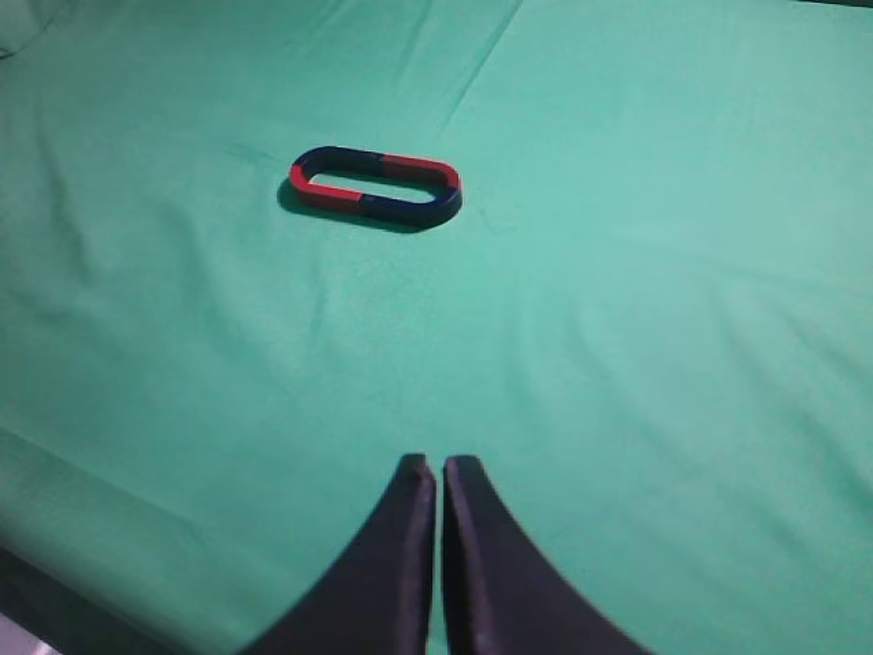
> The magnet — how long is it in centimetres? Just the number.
15
